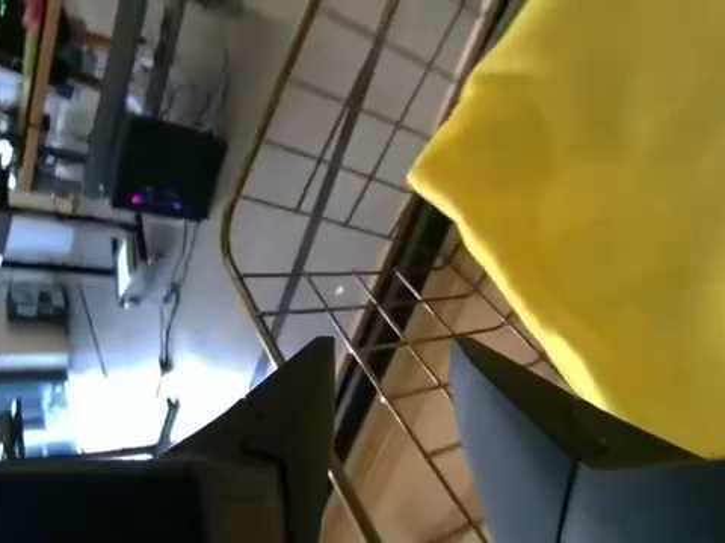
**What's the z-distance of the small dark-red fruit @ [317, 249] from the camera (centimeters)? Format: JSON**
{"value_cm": null}

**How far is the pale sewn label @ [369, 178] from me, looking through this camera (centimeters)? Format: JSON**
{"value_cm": null}

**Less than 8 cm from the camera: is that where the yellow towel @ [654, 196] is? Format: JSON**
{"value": false}

